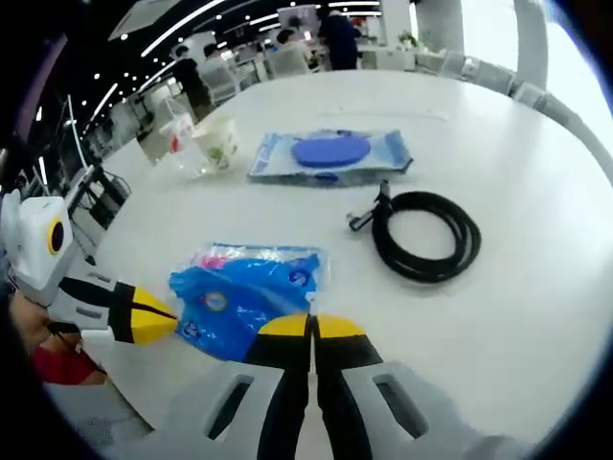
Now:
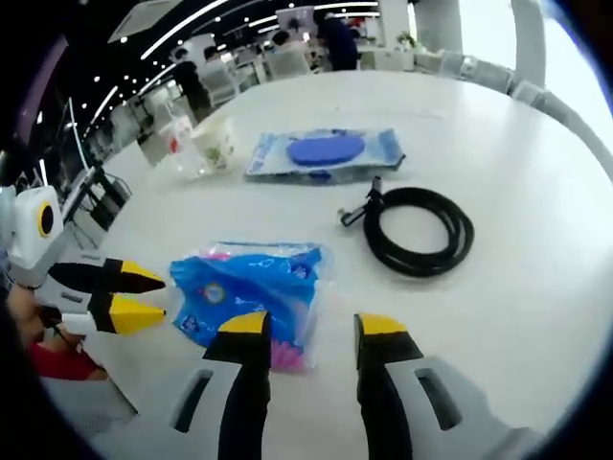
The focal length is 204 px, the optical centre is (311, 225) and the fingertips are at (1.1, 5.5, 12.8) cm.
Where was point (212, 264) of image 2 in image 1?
[214, 273]
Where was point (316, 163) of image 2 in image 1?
[322, 165]
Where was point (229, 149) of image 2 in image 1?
[232, 148]
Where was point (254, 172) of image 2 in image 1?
[258, 172]
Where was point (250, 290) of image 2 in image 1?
[252, 299]
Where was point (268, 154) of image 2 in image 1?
[272, 154]
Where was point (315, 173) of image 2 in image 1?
[322, 176]
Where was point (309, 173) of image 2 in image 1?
[316, 175]
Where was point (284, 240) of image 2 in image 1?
[289, 243]
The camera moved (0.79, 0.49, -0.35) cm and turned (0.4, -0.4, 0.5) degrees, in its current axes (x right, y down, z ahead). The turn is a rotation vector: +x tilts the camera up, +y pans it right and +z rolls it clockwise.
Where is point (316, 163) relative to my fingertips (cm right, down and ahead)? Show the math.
Same point in image 1: (322, 165)
Lens distortion: small
With the camera's turn undone = (322, 165) rotated by (-0.4, 0.4, -0.5) degrees = (323, 166)
Shift in x = 323 - 316 = 7 px, too small to triangulate
Estimated depth ≈ 24.8 cm
Right of the camera ≈ 0.6 cm
Down from the camera ≈ -7.8 cm
From the fingertips = (right, down, depth) - fingertips = (0.6, -7.8, 24.8) - (1.1, 5.5, 12.8) = (-0.5, -13.3, 12.0) cm
Between the fingers? no
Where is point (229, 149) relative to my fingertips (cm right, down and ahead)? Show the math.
Same point in image 1: (232, 148)
Lens distortion: too large to triangulate
Estimated depth ≈ 27.3 cm
Right of the camera ≈ -12.3 cm
Down from the camera ≈ -11.5 cm
From the fingertips = (right, down, depth) - fingertips = (-12.3, -11.5, 27.3) - (1.1, 5.5, 12.8) = (-13.4, -17.0, 14.5) cm
Between the fingers? no
